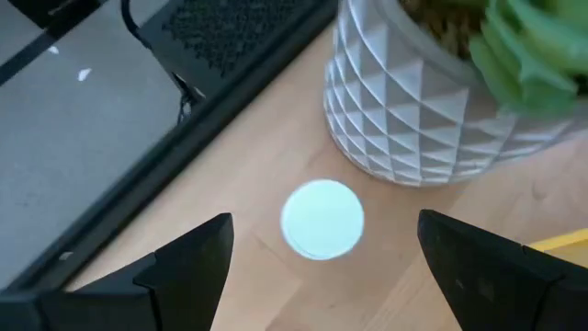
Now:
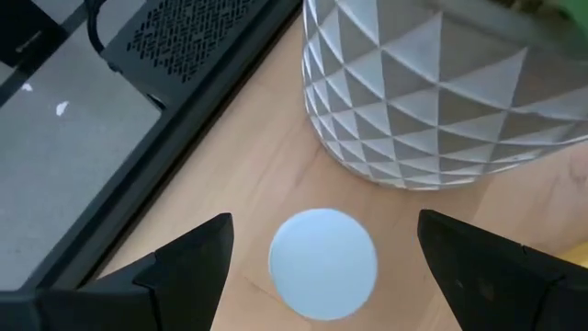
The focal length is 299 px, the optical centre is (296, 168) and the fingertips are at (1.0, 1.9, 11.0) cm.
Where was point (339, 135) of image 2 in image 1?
[348, 130]
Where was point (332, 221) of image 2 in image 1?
[334, 191]
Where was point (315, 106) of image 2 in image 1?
[332, 105]
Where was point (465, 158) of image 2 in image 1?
[438, 158]
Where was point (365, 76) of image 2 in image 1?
[373, 88]
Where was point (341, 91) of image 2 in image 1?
[354, 96]
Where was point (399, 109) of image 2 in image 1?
[394, 115]
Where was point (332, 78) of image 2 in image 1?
[349, 85]
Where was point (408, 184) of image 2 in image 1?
[396, 176]
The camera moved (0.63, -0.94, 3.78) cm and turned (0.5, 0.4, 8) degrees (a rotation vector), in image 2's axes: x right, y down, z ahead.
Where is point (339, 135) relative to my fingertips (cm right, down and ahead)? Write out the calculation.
Match in image 1: (348, 130)
Lens distortion: small
With the camera's turn undone = (348, 130) rotated by (-0.5, -0.4, -8) degrees = (340, 126)
Parallax in y = 126 - 135 = -9 px, too small to triangulate
Depth ≈ 13.9 cm
Right of the camera = (x - centre x) · depth / focal length = (339 - 296) · 13.9 / 299 = 2.0 cm
Down from the camera = (y - centre y) · depth / focal length = (135 - 168) · 13.9 / 299 = -1.5 cm
Offset = (right, down, depth) - fingertips = (2.0, -1.5, 13.9) - (1.0, 1.9, 11.0) = (1.0, -3.4, 2.9) cm
Between the fingers? no
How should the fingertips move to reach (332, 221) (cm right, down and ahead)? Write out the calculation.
Match in image 1: (334, 191)
Lens distortion: small
With the camera's turn undone = (334, 191) rotated by (-0.5, -0.4, -8) degrees = (335, 188)
Parallax in y = 188 - 221 = -33 px
Pixels from centre = 188 - 168 = 20 px
Depth = (focal length · move down - pixels from centre · move ahead) / parallax = (299 · (-0.94) - 20 · 3.78) / (-33) = (-281.06 - 75.6) / (-33) = -356.66 / (-33) = 10.8 cm
Right of the camera = (x - centre x) · depth / focal length = (332 - 296) · 10.8 / 299 = 1.3 cm
Down from the camera = (y - centre y) · depth / focal length = (221 - 168) · 10.8 / 299 = 1.9 cm
Offset = (right, down, depth) - fingertips = (1.3, 1.9, 10.8) - (1.0, 1.9, 11.0) = (0.3, 0.0, -0.2) cm
Between the fingers? yes
